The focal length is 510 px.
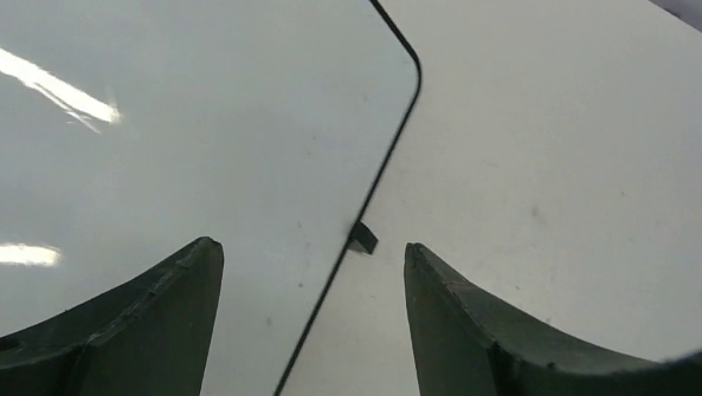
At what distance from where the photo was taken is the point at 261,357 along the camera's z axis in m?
0.327

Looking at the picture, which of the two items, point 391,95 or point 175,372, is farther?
point 391,95

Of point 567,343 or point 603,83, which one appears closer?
point 567,343

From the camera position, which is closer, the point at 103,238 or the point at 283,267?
the point at 103,238

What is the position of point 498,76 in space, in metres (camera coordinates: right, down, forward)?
(0.131, -0.108, 0.460)

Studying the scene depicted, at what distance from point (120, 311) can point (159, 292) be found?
0.036 ft

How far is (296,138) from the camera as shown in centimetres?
31.6

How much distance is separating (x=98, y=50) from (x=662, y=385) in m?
0.241

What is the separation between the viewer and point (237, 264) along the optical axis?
0.982 feet

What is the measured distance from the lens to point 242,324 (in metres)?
0.310

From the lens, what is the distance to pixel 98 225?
0.234 meters

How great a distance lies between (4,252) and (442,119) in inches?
13.00

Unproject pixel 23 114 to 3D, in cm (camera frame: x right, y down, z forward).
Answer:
(-13.6, -3.5, 20.4)

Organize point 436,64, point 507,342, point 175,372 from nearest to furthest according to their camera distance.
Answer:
point 507,342 → point 175,372 → point 436,64

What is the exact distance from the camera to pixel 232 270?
29.7 centimetres

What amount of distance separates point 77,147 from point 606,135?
1.499ft

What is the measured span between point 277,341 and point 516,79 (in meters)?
0.310

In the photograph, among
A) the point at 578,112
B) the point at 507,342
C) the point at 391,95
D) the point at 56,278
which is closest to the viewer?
the point at 507,342

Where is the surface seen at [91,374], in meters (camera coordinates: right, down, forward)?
(-0.037, 0.025, 0.071)

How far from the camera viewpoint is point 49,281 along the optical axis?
22.3cm

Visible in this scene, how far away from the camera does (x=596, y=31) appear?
19.84 inches

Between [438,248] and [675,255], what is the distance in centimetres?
25.9

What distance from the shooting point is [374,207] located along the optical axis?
40.6 centimetres
